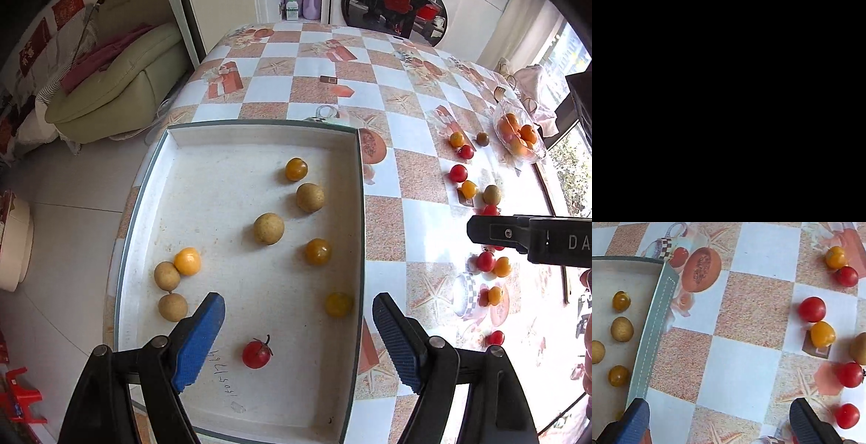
Please tell me the depth of the checkered tablecloth seen at x=741, y=379 as seen from the camera.
A) 49 cm
B) 80 cm
C) 30 cm
D) 19 cm

D

Please tell me the depth of the longan seen at x=864, y=348 as seen from the camera.
A) 32 cm
B) 15 cm

B

Please tell me the depth of the point at x=667, y=442 as seen from the camera.
A) 19 cm
B) 5 cm
C) 10 cm

A

Please tell me the depth of the red tomato seen at x=812, y=309 as seen from the camera.
A) 24 cm
B) 17 cm

B

Please tell me the depth of the point at x=847, y=417 as seen from the camera.
A) 15 cm
B) 8 cm

A

Please tell me the depth of the point at x=662, y=381 as seen from the camera.
A) 38 cm
B) 20 cm

B

Find the depth of the point at x=641, y=255.
A) 45 cm
B) 24 cm

B

